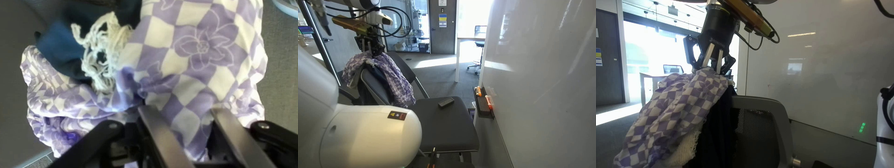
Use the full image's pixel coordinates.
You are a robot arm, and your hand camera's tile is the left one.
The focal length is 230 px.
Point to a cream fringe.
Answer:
[103,53]

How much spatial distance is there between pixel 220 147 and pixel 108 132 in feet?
0.18

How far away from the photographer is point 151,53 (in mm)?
137

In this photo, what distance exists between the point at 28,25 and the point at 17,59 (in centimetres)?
8.0

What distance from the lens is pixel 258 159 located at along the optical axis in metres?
0.09

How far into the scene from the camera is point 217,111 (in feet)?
0.42

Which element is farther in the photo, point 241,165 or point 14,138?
point 14,138

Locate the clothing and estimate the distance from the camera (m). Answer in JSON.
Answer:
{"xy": [195, 40], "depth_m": 0.140}

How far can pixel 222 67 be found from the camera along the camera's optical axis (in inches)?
5.33

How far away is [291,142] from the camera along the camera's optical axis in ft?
0.38

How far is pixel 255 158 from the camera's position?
93mm

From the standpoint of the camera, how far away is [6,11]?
451 millimetres

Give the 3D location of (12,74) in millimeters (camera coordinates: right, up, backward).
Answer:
(-307, 21, -499)

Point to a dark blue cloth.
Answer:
(62,47)

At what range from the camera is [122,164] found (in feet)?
0.38

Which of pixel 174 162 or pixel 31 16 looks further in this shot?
pixel 31 16

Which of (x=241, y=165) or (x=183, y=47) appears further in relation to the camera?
(x=183, y=47)

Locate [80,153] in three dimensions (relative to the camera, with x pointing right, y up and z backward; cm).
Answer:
(-2.7, -2.8, -9.2)

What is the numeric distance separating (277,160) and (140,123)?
0.07 m

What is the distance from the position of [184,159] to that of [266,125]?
63mm
